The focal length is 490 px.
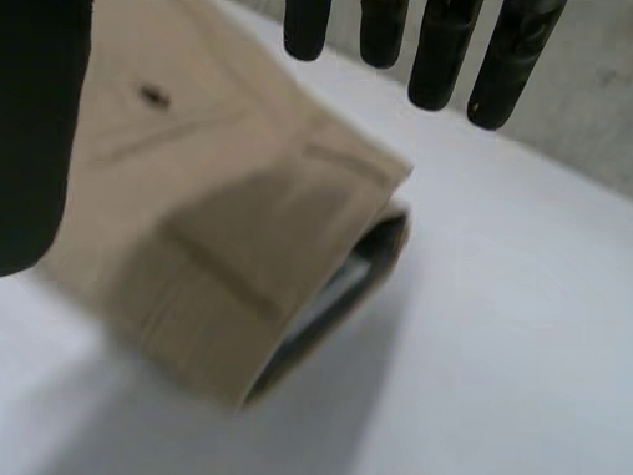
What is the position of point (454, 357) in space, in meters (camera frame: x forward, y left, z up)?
(0.341, -0.093, -0.081)

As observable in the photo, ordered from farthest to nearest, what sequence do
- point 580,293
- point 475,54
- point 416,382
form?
1. point 475,54
2. point 580,293
3. point 416,382

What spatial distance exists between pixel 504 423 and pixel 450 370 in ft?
0.14

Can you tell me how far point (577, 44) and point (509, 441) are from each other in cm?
43.7

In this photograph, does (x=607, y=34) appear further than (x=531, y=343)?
Yes

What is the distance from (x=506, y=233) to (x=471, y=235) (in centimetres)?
4.3

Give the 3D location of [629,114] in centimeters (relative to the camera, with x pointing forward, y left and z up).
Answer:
(54.9, -34.5, 13.6)

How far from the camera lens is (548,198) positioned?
524mm

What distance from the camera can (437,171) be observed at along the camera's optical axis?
1.575ft

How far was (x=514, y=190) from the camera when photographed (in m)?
0.51

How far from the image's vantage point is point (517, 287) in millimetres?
412

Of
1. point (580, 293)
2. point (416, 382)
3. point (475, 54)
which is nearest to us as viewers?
point (416, 382)

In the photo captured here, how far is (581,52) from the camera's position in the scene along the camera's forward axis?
1.768 ft

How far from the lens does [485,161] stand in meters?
0.53

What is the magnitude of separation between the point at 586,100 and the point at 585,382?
33.9 centimetres

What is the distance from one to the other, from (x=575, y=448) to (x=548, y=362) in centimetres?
6.1

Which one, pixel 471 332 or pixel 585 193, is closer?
pixel 471 332

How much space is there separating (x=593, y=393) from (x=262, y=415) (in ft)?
0.81

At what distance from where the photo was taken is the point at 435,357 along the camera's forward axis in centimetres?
33.5

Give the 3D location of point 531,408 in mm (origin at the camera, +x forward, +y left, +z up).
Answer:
(336, -142, -113)

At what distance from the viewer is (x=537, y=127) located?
0.59 meters

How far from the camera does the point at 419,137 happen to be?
509mm

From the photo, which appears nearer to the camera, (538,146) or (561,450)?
(561,450)
